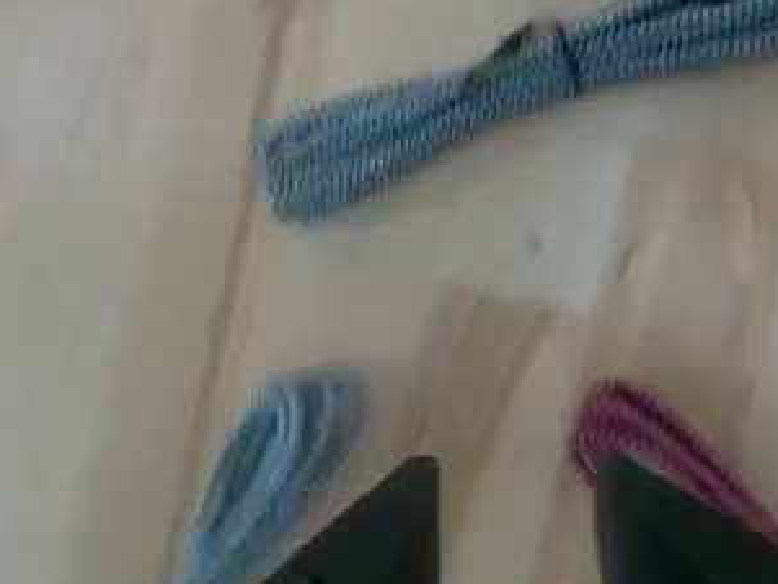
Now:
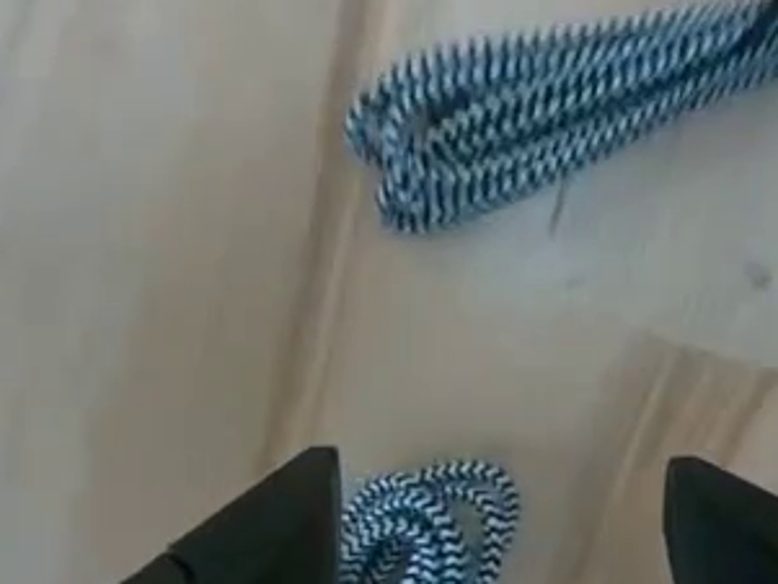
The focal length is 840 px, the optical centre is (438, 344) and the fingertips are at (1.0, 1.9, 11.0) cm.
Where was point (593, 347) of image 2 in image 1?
[418, 294]
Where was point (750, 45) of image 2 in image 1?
[475, 92]
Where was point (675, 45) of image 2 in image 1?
[424, 97]
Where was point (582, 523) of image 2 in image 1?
[415, 414]
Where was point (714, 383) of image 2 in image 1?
[504, 317]
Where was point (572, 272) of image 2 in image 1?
[402, 244]
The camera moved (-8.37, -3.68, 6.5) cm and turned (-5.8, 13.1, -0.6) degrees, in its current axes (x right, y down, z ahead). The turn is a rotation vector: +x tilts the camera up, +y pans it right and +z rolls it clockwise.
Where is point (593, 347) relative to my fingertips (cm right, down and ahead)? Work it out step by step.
Match in image 1: (418, 294)
Lens distortion: small
With the camera's turn undone = (418, 294) rotated by (5.8, -13.1, 0.6) degrees = (221, 203)
Shift in x = 221 - 593 = -372 px
Pixels from centre = 221 - 438 = -217 px
Depth = (focal length * move right - pixels from centre * move ahead) / shift = (840 * (-8.37) - (-217) * 6.5) / (-372) = (-7030.8 - (-1410.5)) / (-372) = -5620.3 / (-372) = 15.1 cm
Right of the camera = (x - centre x) * depth / focal length = (593 - 438) * 15.1 / 840 = 2.8 cm
Down from the camera = (y - centre y) * depth / focal length = (347 - 344) * 15.1 / 840 = 0.1 cm
From the fingertips = (right, down, depth) - fingertips = (2.8, 0.1, 15.1) - (1.0, 1.9, 11.0) = (1.8, -1.8, 4.1) cm
Between the fingers? no
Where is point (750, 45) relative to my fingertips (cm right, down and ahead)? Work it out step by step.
Match in image 1: (475, 92)
Lens distortion: small
With the camera's turn undone = (475, 92) rotated by (5.8, -13.1, 0.6) degrees = (282, -10)
Shift in x = 282 - 750 = -468 px
Pixels from centre = 282 - 438 = -156 px
Depth = (focal length * move right - pixels from centre * move ahead) / shift = (840 * (-8.37) - (-156) * 6.5) / (-468) = (-7030.8 - (-1014)) / (-468) = -6016.8 / (-468) = 12.9 cm
Right of the camera = (x - centre x) * depth / focal length = (750 - 438) * 12.9 / 840 = 4.8 cm
Down from the camera = (y - centre y) * depth / focal length = (45 - 344) * 12.9 / 840 = -4.6 cm
From the fingertips = (right, down, depth) - fingertips = (4.8, -4.6, 12.9) - (1.0, 1.9, 11.0) = (3.8, -6.5, 1.9) cm
Between the fingers? no
